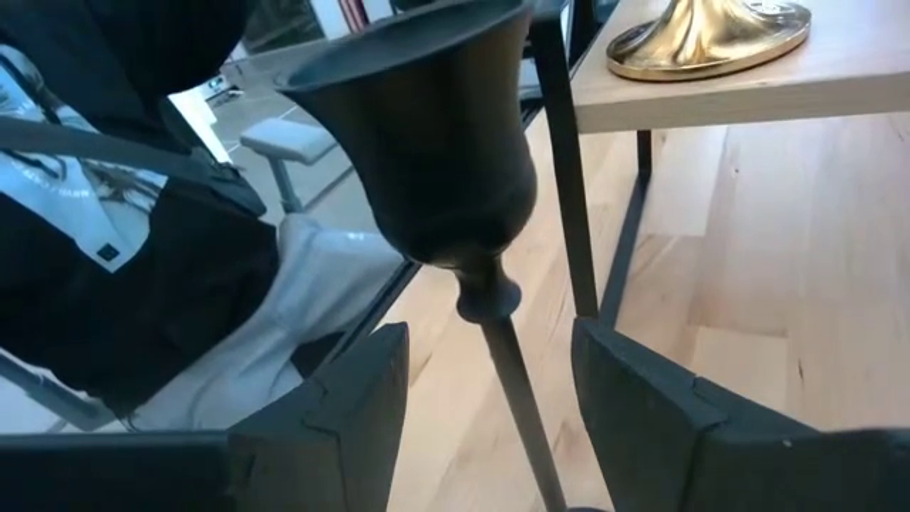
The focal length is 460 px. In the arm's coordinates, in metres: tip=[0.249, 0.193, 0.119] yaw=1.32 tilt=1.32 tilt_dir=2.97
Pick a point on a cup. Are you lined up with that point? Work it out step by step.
Cup: at (428, 142)
Spot straight below the gripper: (495, 336)
Error right in the picture ≈ 0.001 m
Error up in the picture ≈ -0.004 m
Picture right, in the arm's axes = (cos(yaw), sin(yaw)) = (cos(1.32), sin(1.32)) = (0.248, 0.969)
Picture up, in the arm's axes = (-sin(yaw), cos(yaw)) = (-0.969, 0.248)
Move = error right * picture right + error up * picture up = 0.001 * (0.248, 0.969) + (-0.004) * (-0.969, 0.248) = (0.004, 0.000) m
New position = tip + move = (0.249, 0.193) + (0.004, 0.000) = (0.253, 0.193) m
Distance to move = sqrt(0.004^2 + 0.000^2) = 0.004 m
Lined up (within 0.02 m)? 0.004 < 0.02, so yes
